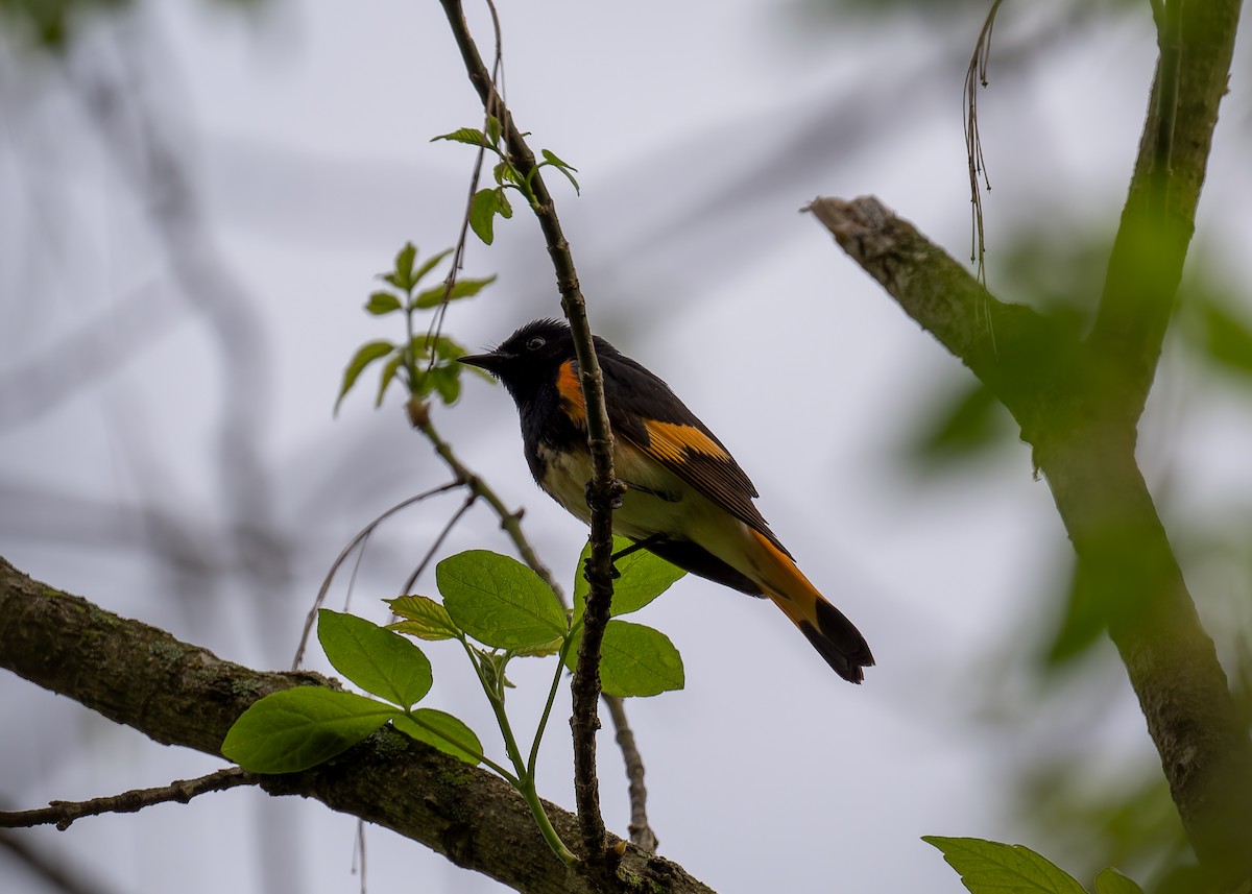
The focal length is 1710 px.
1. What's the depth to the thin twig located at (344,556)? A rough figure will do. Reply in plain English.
The thin twig located at (344,556) sits about 47 cm away.
